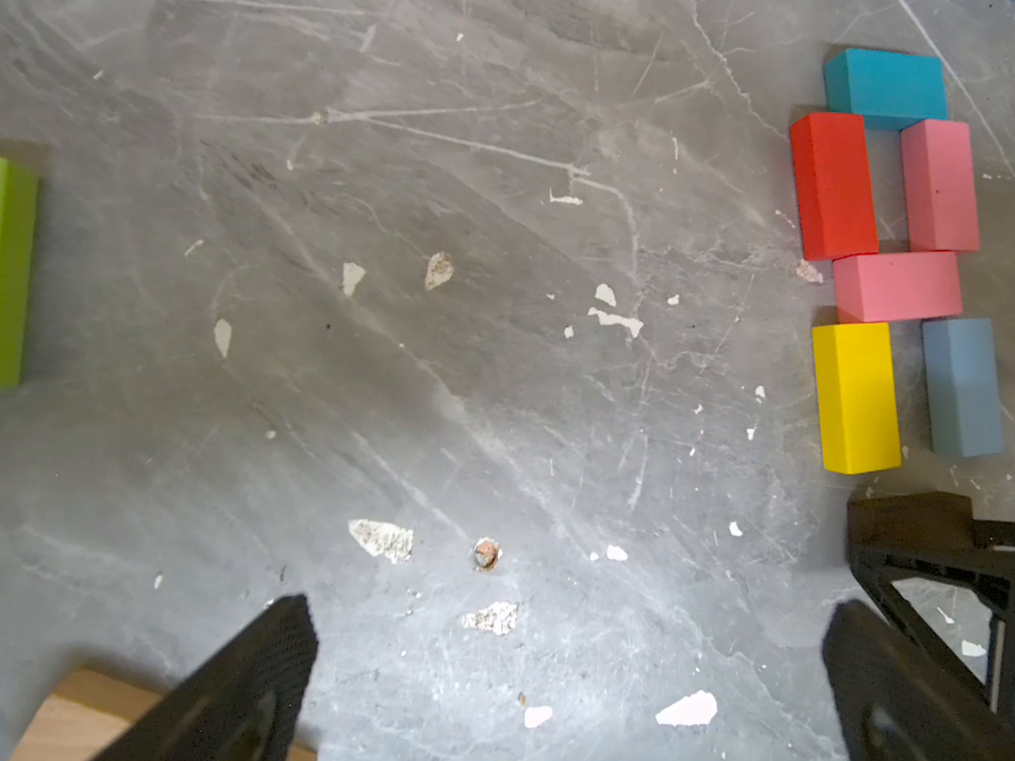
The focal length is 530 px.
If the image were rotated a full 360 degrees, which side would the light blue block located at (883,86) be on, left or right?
right
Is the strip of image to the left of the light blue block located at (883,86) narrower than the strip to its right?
no
